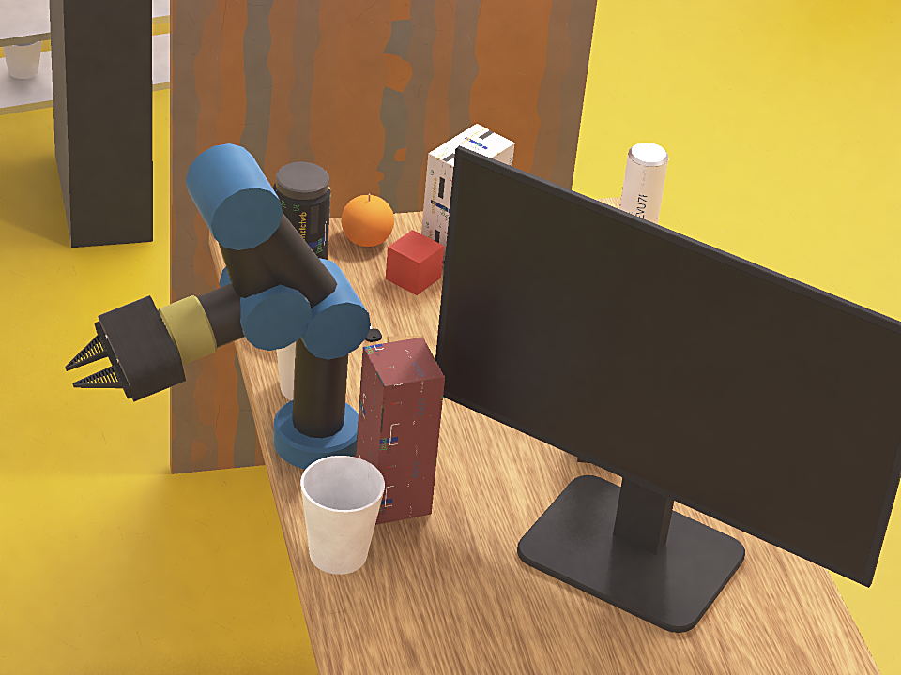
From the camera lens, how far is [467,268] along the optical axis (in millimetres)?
2397

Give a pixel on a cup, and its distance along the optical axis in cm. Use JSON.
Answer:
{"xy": [341, 511], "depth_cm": 236.0}

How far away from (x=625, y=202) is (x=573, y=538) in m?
0.599

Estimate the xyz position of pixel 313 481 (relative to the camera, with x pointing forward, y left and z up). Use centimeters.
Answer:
(242.2, 14.9, -15.6)

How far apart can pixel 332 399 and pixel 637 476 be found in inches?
14.22

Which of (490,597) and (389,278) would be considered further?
(389,278)

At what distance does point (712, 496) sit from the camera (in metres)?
2.379

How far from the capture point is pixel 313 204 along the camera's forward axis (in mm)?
2769

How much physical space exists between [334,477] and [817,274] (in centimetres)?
188.4

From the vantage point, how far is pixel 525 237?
2332mm

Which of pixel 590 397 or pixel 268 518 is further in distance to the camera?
pixel 268 518

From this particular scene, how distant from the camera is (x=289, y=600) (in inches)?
132.21

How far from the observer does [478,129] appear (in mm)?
2855

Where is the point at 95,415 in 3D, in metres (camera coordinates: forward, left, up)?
(3.654, 0.582, -0.128)

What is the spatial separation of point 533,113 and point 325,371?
2.974 feet

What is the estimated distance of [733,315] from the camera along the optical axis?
223.8 centimetres

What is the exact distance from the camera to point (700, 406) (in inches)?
91.46

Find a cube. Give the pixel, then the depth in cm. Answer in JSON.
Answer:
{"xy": [414, 262], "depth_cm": 281.2}

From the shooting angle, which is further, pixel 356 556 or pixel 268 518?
pixel 268 518
